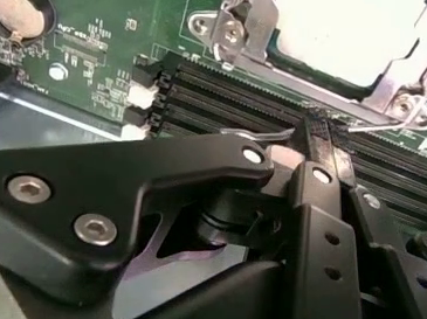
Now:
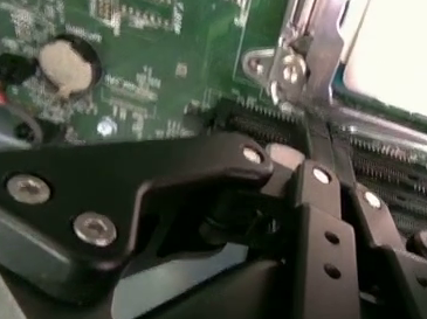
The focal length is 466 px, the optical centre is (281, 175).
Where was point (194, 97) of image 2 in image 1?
[143, 50]
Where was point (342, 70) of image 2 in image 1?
[276, 36]
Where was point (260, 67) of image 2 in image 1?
[204, 27]
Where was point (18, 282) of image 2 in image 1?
on the gripper
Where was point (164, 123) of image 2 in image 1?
[114, 72]
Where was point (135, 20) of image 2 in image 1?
out of view
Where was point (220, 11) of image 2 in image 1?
out of view
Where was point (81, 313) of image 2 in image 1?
on the gripper
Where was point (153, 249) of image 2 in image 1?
on the gripper
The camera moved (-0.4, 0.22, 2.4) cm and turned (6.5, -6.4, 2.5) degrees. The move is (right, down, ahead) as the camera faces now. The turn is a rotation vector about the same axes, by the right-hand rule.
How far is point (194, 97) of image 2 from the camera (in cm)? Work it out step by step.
Same point in image 1: (143, 50)
Lens distortion: small
With the camera's turn undone = (143, 50) rotated by (-6.5, 6.4, -2.5) degrees = (197, 112)
Disparity in y = 112 - 97 = 15 px
Pixels from centre = 112 - 175 = -63 px
Depth = (focal length * move down - pixels from centre * move ahead) / disparity = (466 * 0.22 - (-63) * 2.4) / 15 = (102.52 - (-151.2)) / 15 = 253.72 / 15 = 16.9 cm
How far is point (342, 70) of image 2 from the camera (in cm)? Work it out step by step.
Same point in image 1: (276, 36)
Lens distortion: small
With the camera's turn undone = (276, 36) rotated by (-6.5, 6.4, -2.5) degrees = (323, 91)
Disparity in y = 91 - 70 = 21 px
Pixels from centre = 91 - 175 = -84 px
Depth = (focal length * move down - pixels from centre * move ahead) / disparity = (466 * 0.22 - (-84) * 2.4) / 21 = (102.52 - (-201.6)) / 21 = 304.12 / 21 = 14.5 cm
